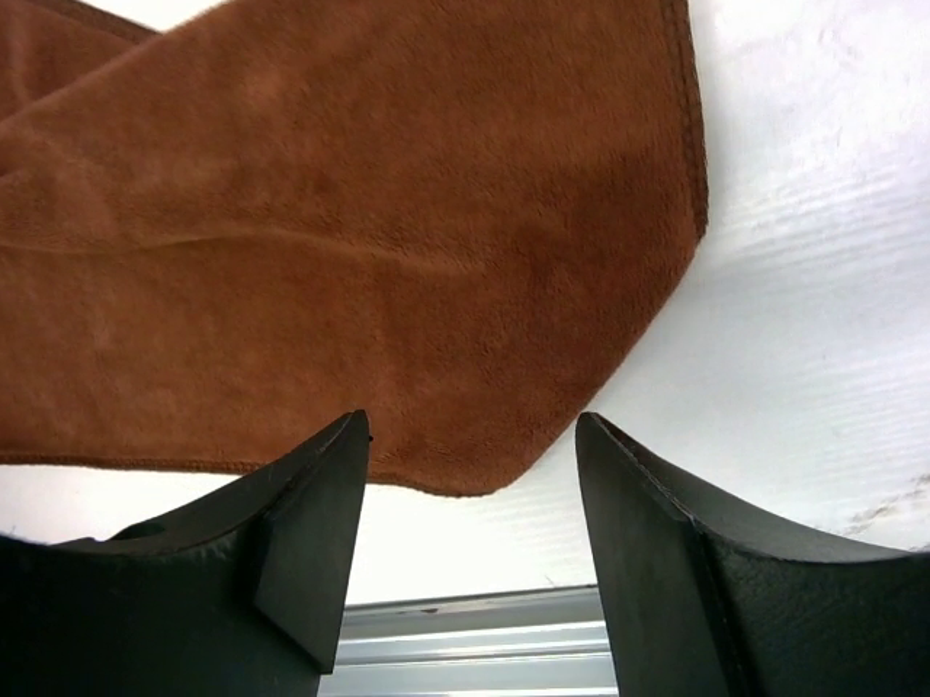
Exercise: find the lateral displacement from the fingertips to the brown towel seen at x=288, y=214. 6.4 centimetres left
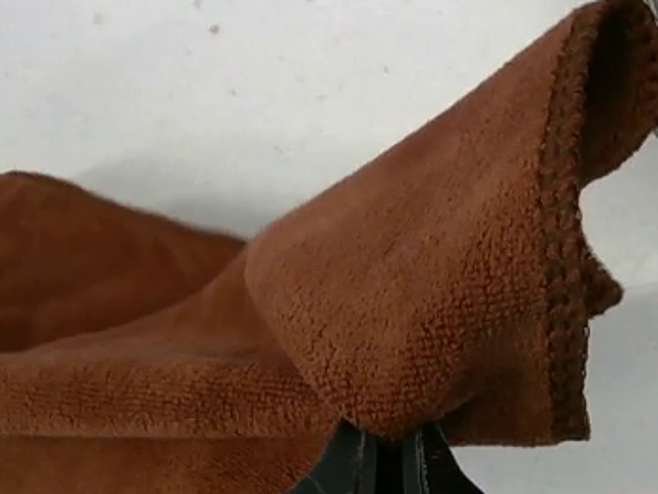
Exercise: find the lateral displacement from the fingertips to the brown towel seen at x=2, y=298. 20.1 centimetres left
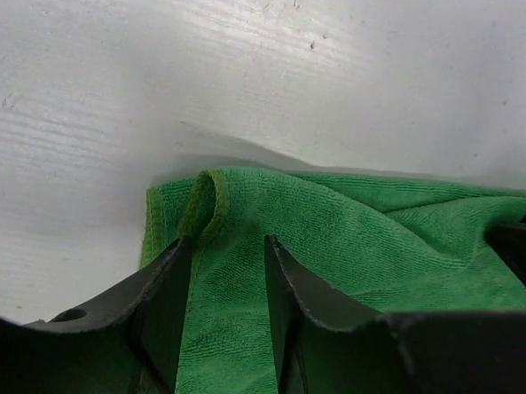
Exercise: find the lateral displacement from the fingertips to the green towel seen at x=398, y=243. 8.5 centimetres right
